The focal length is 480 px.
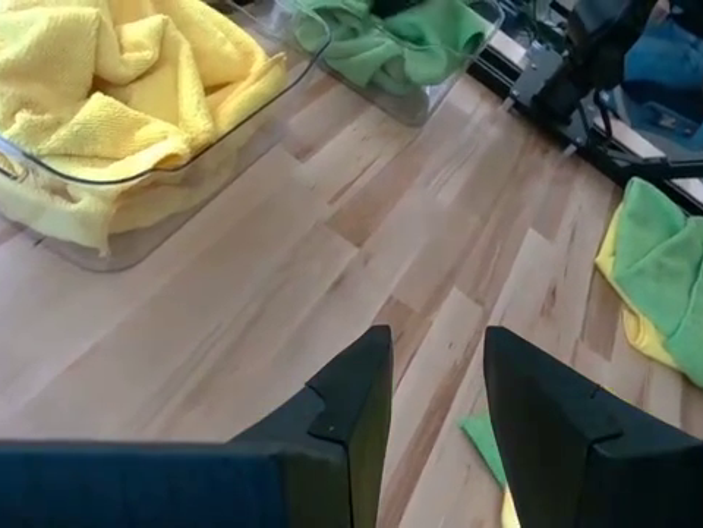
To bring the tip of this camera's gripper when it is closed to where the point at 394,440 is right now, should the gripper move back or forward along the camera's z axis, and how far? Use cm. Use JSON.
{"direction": "forward", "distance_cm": 22.9}

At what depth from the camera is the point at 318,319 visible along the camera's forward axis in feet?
1.216

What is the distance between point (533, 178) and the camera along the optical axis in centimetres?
57.4

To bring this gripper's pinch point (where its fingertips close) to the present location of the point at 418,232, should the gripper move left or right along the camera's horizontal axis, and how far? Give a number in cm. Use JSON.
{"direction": "right", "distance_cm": 4.4}

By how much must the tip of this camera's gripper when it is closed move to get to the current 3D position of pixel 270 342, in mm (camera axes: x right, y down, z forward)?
(-79, 36, 240)

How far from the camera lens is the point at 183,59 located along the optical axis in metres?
0.315

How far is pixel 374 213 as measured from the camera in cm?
45.0

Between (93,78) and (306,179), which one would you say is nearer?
(93,78)

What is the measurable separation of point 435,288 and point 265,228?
6.18 inches

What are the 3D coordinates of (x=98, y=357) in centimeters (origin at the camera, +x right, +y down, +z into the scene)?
(-15.4, 5.7, 30.7)

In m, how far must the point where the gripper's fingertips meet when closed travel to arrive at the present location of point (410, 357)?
0.277

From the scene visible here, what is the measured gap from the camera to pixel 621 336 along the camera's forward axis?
474 millimetres

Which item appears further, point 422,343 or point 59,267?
point 422,343

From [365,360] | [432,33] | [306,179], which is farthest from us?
[432,33]

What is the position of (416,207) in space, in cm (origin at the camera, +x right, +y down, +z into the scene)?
(6.6, -5.7, 47.4)

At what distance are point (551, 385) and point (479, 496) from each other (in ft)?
1.010

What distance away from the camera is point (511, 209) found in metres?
0.526

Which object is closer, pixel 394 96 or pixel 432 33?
pixel 432 33

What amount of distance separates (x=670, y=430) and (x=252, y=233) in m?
0.359

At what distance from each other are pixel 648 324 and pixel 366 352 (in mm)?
503

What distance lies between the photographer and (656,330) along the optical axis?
47.4 centimetres

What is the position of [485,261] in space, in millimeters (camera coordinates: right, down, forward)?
(135, -2, 466)

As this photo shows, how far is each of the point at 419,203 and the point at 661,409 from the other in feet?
1.041

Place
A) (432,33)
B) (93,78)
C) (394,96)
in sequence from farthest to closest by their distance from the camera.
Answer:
(394,96), (432,33), (93,78)

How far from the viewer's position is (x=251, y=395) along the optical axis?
0.323 metres

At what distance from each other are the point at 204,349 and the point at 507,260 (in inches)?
12.03

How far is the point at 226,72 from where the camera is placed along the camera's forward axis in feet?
1.140
